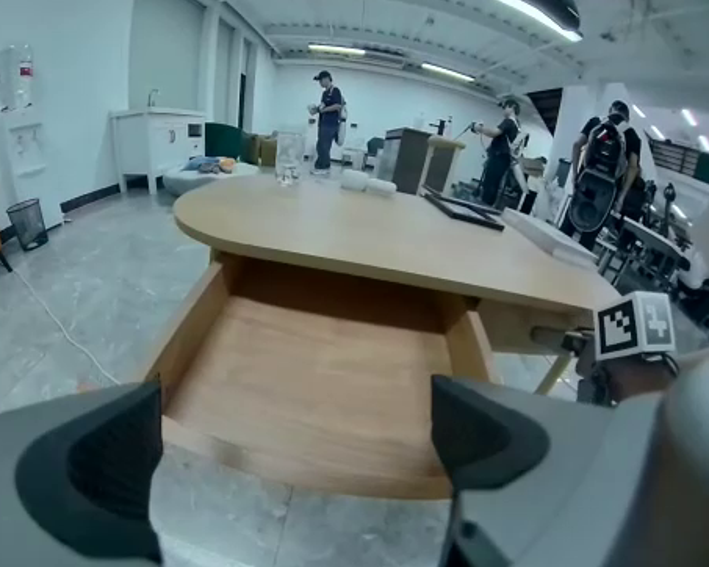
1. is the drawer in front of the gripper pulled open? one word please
yes
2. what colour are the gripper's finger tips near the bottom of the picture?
black or very dark grey
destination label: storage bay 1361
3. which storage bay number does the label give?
bay 1361
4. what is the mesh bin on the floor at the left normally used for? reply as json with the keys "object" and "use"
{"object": "mesh bin", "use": "holding trash"}
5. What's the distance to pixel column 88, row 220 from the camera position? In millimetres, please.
Approximately 959 millimeters
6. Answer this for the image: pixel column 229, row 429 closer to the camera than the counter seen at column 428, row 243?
Yes
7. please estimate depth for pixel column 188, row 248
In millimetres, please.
Approximately 976 millimeters
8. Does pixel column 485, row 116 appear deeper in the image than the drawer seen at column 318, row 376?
Yes
